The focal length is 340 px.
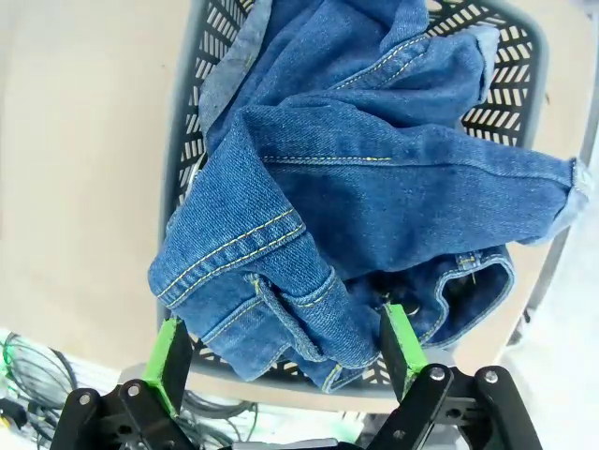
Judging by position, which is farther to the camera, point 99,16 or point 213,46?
point 99,16

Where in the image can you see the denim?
(375, 187)

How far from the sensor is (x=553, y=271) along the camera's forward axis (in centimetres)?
126.4

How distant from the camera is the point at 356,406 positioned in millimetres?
428

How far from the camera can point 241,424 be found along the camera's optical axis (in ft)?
2.075

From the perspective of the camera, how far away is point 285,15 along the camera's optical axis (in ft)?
0.724

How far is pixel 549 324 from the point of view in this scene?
120.4 centimetres

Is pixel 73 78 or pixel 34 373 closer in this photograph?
pixel 73 78

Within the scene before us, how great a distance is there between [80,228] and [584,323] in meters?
1.625

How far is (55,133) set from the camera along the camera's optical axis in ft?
0.959

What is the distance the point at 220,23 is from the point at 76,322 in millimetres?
403

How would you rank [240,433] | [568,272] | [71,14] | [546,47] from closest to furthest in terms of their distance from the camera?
[546,47] < [71,14] < [240,433] < [568,272]

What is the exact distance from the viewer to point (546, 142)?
302mm

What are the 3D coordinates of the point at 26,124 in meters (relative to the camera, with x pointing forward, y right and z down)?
(0.285, -0.313, -0.124)

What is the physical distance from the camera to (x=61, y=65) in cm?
26.6

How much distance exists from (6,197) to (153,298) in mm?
243

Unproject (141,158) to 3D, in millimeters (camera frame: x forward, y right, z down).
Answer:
(307, -156, -73)

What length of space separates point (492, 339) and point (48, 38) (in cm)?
66.0
